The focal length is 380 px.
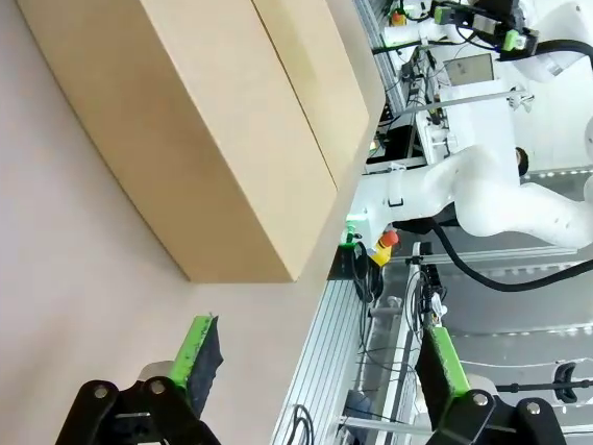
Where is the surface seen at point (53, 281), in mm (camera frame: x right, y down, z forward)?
(-153, 36, 201)

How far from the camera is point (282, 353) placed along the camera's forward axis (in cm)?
41.2

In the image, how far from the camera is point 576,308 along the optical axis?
7.192 feet

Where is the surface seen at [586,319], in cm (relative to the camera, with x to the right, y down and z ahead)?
(209.8, 68.2, 209.9)

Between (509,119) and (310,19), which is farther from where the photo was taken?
(509,119)

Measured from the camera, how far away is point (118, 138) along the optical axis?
22.2 cm

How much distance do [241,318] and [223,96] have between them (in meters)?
0.226

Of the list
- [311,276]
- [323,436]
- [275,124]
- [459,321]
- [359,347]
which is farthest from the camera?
[459,321]

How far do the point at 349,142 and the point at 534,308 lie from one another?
2.740 meters

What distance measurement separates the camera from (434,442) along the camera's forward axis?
7.4 centimetres

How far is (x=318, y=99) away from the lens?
30.5 centimetres

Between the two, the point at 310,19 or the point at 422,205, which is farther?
the point at 422,205

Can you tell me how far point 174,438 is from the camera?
0.076 metres

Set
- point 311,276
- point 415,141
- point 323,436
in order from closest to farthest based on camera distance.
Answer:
point 311,276 → point 323,436 → point 415,141

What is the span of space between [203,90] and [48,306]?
0.527 ft

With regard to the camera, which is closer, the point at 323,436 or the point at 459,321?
the point at 323,436

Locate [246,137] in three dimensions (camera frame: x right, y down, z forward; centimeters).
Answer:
(-2.9, -5.0, 21.6)

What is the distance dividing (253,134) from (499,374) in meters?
2.641

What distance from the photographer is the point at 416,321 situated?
1.065 metres

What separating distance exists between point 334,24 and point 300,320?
341 mm

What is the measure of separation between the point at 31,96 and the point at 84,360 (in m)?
0.176

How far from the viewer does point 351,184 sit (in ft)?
2.079

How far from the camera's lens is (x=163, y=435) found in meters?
0.077
